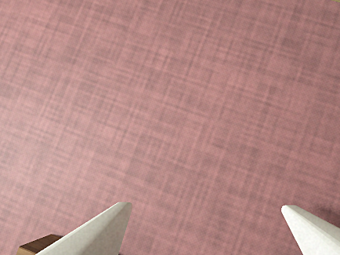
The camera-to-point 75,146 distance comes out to 9 in.
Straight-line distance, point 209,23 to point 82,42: 5 in.
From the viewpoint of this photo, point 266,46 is 9 in away.
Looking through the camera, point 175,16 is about 10 in away.
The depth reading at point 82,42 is 10 in.
